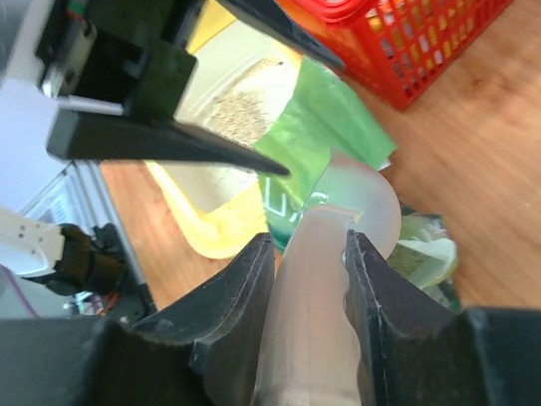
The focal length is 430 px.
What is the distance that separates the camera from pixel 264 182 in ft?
1.267

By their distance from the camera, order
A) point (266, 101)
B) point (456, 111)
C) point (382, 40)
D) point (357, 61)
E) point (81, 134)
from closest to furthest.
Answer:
point (81, 134)
point (382, 40)
point (357, 61)
point (456, 111)
point (266, 101)

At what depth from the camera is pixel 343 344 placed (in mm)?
111

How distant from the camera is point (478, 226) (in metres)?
0.470

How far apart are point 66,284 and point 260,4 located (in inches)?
21.40

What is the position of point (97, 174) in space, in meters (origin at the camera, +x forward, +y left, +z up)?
(0.858, 0.334, 0.057)

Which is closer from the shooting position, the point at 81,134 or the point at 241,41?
the point at 81,134

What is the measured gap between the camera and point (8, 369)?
0.112ft

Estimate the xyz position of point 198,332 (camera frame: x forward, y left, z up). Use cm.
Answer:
(6.9, 1.1, -2.0)

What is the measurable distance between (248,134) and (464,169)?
0.338m

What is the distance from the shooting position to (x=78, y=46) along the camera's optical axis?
0.177 meters

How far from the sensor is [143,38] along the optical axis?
0.198 meters

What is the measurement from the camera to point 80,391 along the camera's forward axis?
3.4 centimetres

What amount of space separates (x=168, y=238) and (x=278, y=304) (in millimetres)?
603

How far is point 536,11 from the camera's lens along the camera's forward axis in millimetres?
522

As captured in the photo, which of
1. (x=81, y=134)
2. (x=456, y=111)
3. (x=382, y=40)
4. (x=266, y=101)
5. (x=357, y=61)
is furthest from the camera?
(x=266, y=101)

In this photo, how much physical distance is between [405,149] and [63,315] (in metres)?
0.622

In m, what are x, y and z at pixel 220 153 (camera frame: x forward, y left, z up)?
(0.223, 0.025, 0.026)

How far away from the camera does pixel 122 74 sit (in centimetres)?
21.2

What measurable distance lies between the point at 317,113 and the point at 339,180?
160 millimetres

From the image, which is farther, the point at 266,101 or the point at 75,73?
the point at 266,101

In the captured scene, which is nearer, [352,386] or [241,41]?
[352,386]

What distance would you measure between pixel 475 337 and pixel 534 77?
58.1cm
